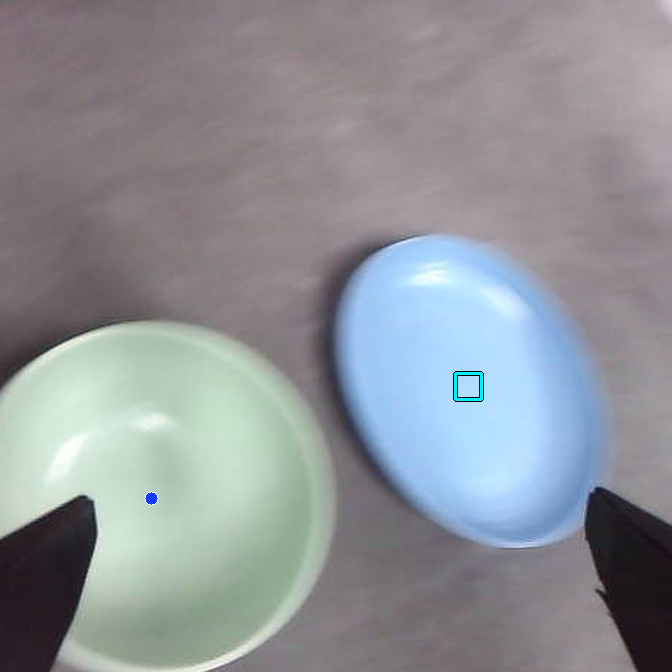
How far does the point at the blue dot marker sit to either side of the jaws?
0.091 m to the left to line up with the point at the blue dot marker.
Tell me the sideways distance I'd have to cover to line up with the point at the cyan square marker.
About 0.079 m to the right, I think.
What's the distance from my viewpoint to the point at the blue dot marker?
The point at the blue dot marker sits about 0.309 m away.
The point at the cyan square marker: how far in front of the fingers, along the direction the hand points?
Around 0.288 m forward.
